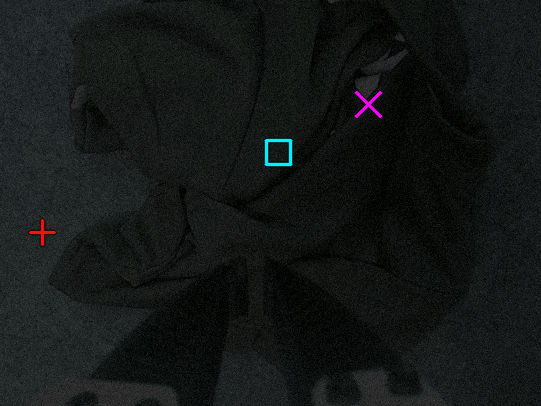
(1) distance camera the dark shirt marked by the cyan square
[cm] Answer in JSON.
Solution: {"estimate_cm": 15.8}
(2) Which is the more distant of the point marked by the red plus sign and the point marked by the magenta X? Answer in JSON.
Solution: {"estimate": "point marked by the red plus sign"}
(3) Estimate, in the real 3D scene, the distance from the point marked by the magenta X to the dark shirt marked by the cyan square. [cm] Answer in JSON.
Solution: {"estimate_cm": 4.3}
